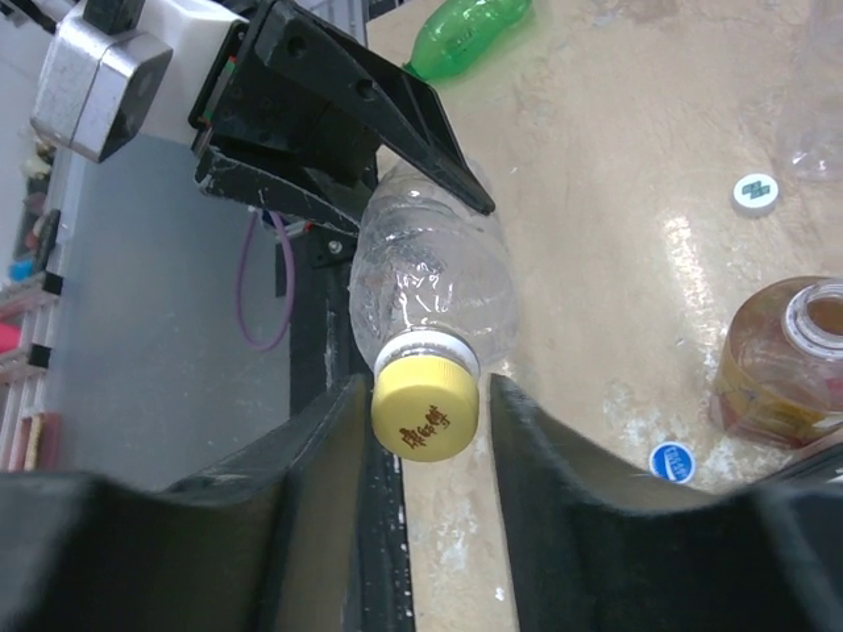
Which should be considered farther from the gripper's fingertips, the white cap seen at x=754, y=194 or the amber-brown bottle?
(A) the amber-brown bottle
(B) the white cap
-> B
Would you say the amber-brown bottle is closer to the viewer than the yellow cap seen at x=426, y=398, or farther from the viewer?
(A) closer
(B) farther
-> B
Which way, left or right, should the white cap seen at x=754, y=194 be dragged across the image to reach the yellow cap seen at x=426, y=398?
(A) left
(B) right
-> A
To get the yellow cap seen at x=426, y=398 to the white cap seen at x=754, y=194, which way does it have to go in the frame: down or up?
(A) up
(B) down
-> A
